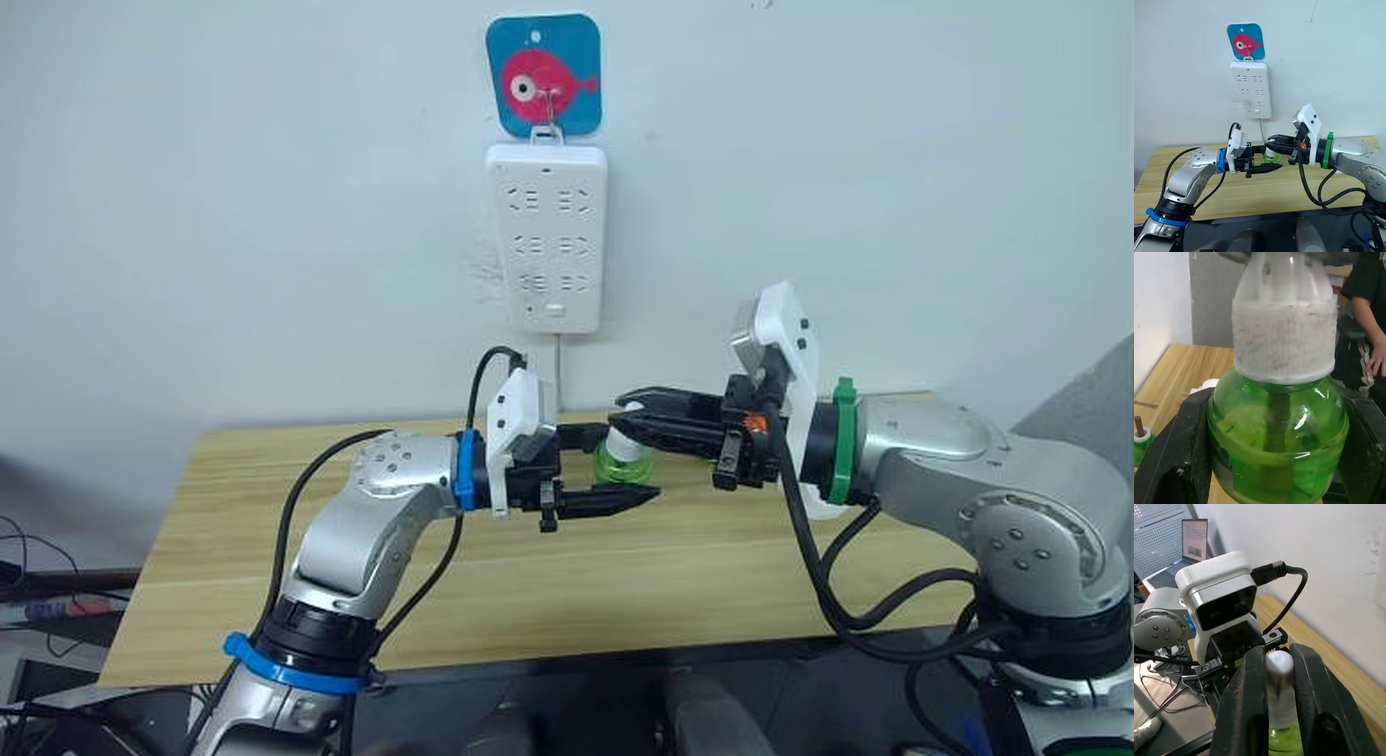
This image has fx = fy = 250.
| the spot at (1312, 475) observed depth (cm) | 6.8 |
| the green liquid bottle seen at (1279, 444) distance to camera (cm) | 6.4 |
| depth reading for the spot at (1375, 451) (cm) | 6.2 |
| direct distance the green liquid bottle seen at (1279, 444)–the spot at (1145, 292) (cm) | 43.4 |
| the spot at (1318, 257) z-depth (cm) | 5.5 |
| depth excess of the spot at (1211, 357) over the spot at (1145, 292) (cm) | 14.1 |
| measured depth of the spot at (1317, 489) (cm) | 7.3 |
